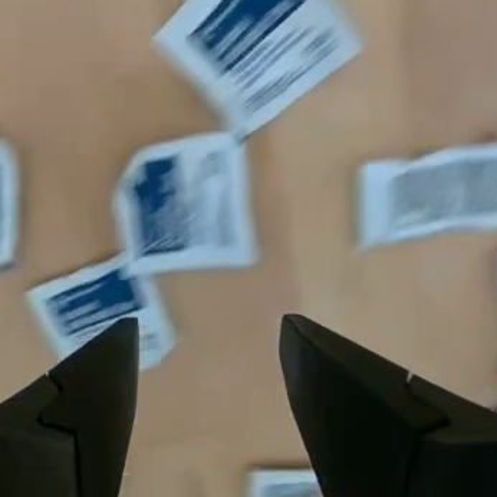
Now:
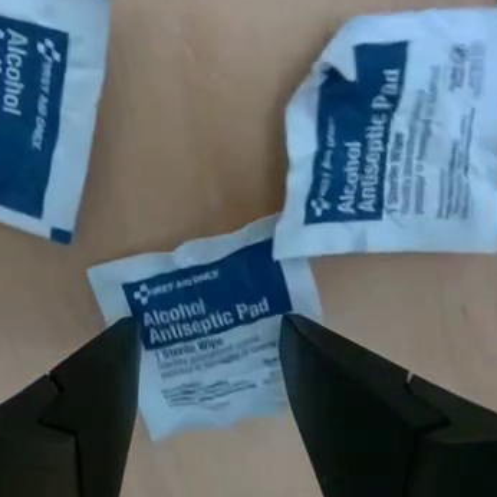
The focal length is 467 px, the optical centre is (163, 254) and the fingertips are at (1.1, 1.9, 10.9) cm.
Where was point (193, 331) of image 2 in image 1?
[95, 319]
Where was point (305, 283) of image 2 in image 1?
[151, 289]
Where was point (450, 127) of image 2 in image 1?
[212, 197]
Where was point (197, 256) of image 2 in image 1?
[88, 276]
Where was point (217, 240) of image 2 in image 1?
[97, 267]
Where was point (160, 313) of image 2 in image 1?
[73, 311]
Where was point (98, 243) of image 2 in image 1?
[30, 272]
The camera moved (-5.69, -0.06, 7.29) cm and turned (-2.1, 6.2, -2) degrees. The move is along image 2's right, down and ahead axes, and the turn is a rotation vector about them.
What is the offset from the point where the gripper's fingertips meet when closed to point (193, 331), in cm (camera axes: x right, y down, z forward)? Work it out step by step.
Same point in image 1: (95, 319)
Lens distortion: small
Without the rotation = (95, 319) rotated by (2.1, -6.2, 2) degrees = (41, 300)
Shift in x = 41 - 193 = -152 px
Pixels from centre = 41 - 163 = -122 px
Depth = (focal length · move right - pixels from centre · move ahead) / shift = (467 · (-5.69) - (-122) · 7.29) / (-152) = (-2657.23 - (-889.38)) / (-152) = -1767.85 / (-152) = 11.6 cm
Right of the camera = (x - centre x) · depth / focal length = (193 - 163) · 11.6 / 467 = 0.7 cm
Down from the camera = (y - centre y) · depth / focal length = (331 - 254) · 11.6 / 467 = 1.9 cm
From the fingertips = (right, down, depth) - fingertips = (0.7, 1.9, 11.6) - (1.1, 1.9, 10.9) = (-0.4, 0.0, 0.7) cm
Between the fingers? maybe
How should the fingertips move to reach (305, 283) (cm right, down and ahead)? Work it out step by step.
Same point in image 1: (151, 289)
Lens distortion: small
Without the rotation = (151, 289) rotated by (2.1, -6.2, 2) degrees = (99, 271)
Shift in x = 99 - 305 = -206 px
Pixels from centre = 99 - 163 = -64 px
Depth = (focal length · move right - pixels from centre · move ahead) / shift = (467 · (-5.69) - (-64) · 7.29) / (-206) = (-2657.23 - (-466.56)) / (-206) = -2190.67 / (-206) = 10.6 cm
Right of the camera = (x - centre x) · depth / focal length = (305 - 163) · 10.6 / 467 = 3.2 cm
Down from the camera = (y - centre y) · depth / focal length = (283 - 254) · 10.6 / 467 = 0.7 cm
From the fingertips = (right, down, depth) - fingertips = (3.2, 0.7, 10.6) - (1.1, 1.9, 10.9) = (2.1, -1.2, -0.3) cm
Between the fingers? maybe
